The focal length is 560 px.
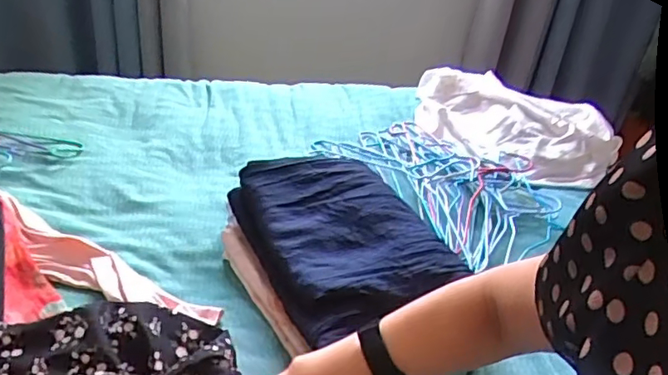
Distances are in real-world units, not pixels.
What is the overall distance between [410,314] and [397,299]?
0.167 meters

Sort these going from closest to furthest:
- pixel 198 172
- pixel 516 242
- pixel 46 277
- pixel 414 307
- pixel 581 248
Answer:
pixel 581 248, pixel 414 307, pixel 46 277, pixel 516 242, pixel 198 172

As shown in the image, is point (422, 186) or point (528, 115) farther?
point (528, 115)

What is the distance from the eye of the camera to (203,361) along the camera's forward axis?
0.618 meters

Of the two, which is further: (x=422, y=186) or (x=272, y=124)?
(x=272, y=124)

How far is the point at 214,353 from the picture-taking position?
2.056 feet

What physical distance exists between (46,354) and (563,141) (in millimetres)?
975

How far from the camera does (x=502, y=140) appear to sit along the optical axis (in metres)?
1.154

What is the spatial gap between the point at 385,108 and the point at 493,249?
52.5 cm

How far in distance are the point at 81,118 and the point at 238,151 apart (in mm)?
325

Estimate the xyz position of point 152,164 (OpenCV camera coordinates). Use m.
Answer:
(-0.330, -0.041, 1.014)

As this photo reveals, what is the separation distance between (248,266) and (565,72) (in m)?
1.576

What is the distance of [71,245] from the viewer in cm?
76.7

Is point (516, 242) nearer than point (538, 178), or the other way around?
point (516, 242)

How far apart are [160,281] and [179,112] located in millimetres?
519

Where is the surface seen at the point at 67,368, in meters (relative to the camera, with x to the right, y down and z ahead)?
(-0.281, 0.192, 0.590)

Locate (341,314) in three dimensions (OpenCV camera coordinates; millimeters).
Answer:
(9, 147, 649)

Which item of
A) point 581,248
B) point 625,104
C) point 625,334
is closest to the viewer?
point 625,334

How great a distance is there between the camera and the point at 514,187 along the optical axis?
1011mm

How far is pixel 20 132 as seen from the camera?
1.026 m

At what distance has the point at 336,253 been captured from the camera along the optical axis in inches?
28.68

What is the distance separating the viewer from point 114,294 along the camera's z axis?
725 millimetres

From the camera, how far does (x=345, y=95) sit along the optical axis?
1354mm
